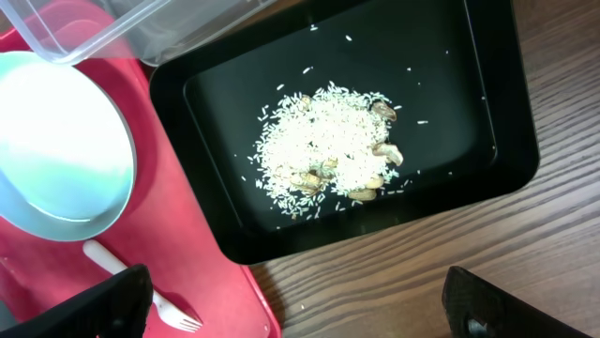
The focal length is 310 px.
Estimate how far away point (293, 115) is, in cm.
27.1
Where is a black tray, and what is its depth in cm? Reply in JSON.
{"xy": [469, 113], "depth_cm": 25.7}
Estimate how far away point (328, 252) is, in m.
0.309
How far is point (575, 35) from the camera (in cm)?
23.5
